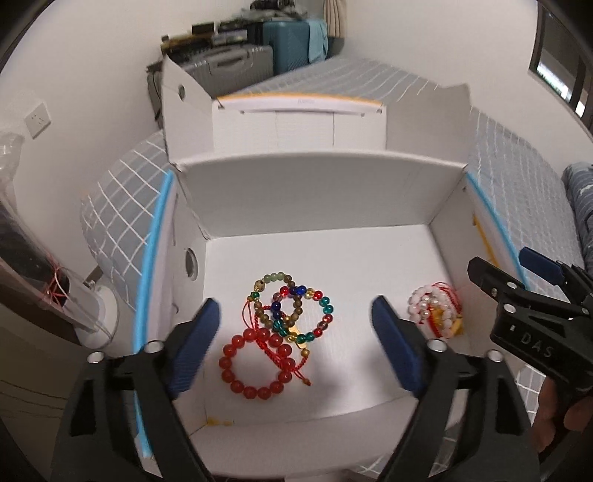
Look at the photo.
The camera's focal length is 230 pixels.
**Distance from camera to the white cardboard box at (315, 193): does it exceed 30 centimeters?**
no

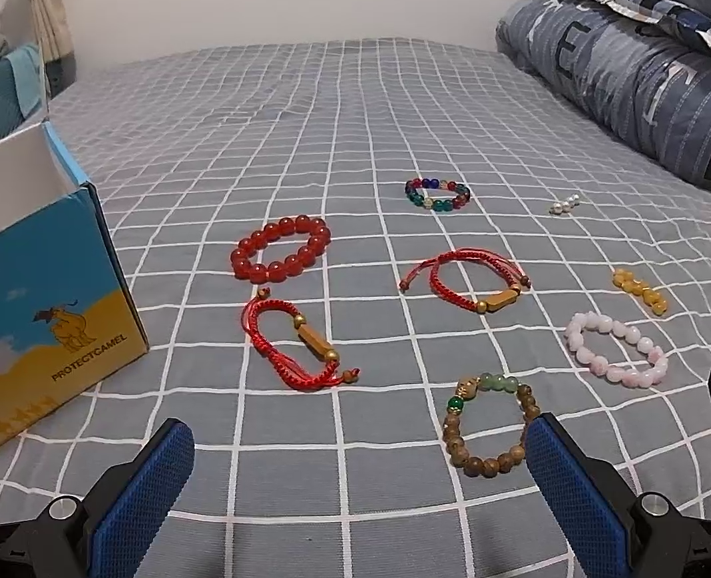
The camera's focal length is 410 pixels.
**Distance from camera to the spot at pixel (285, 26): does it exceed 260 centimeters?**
no

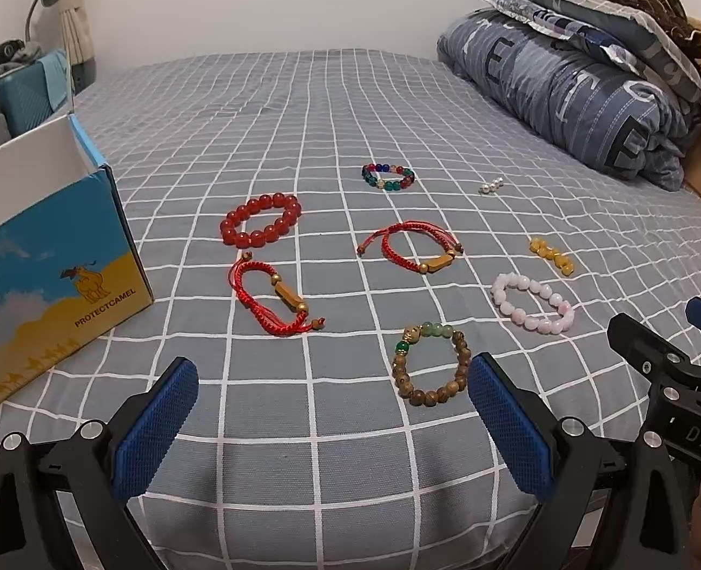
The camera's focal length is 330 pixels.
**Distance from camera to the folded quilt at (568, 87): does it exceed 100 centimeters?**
no

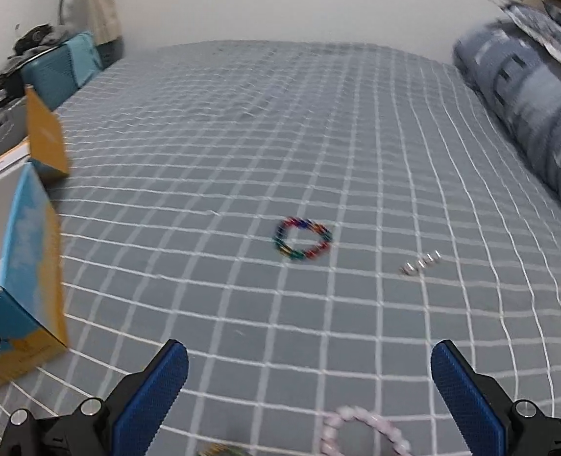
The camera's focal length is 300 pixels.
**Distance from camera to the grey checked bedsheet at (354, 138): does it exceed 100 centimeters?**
no

